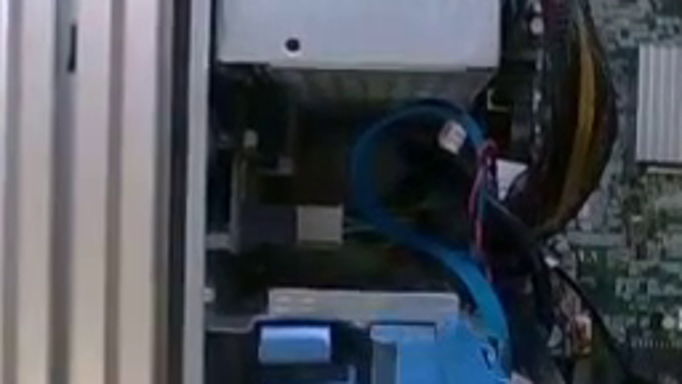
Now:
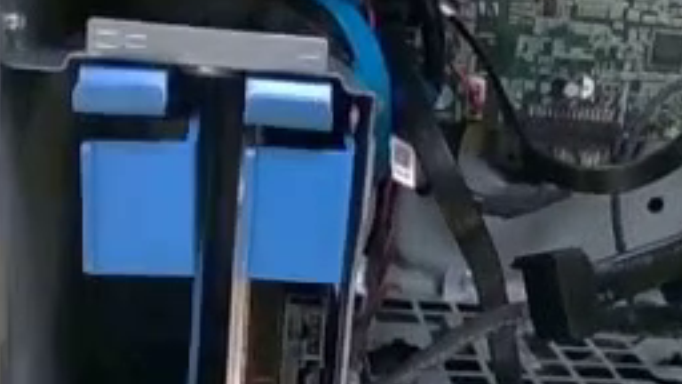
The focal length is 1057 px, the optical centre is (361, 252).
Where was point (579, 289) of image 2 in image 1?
out of view
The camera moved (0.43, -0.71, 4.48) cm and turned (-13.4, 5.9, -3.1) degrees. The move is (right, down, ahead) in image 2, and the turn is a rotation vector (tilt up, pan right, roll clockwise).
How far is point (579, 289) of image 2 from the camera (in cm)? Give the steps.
Same point in image 1: out of view, so can't triangulate
Estimated depth ≈ 16.1 cm
